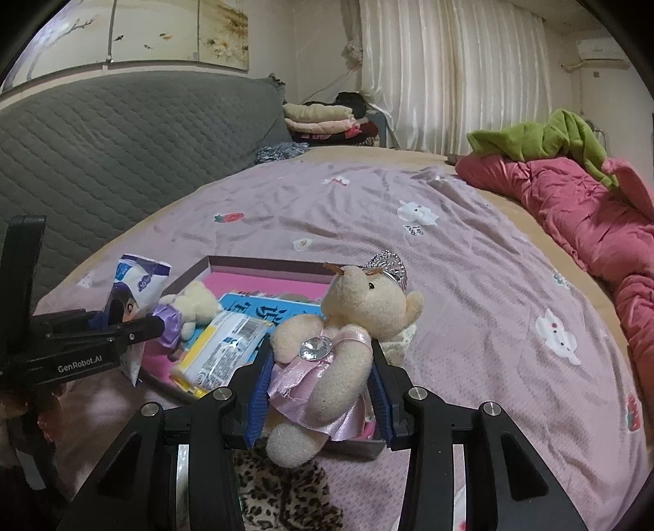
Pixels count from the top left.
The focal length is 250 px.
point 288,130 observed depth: 1.60 m
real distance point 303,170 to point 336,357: 0.87 m
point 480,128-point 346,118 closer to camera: point 346,118
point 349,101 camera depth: 2.12 m
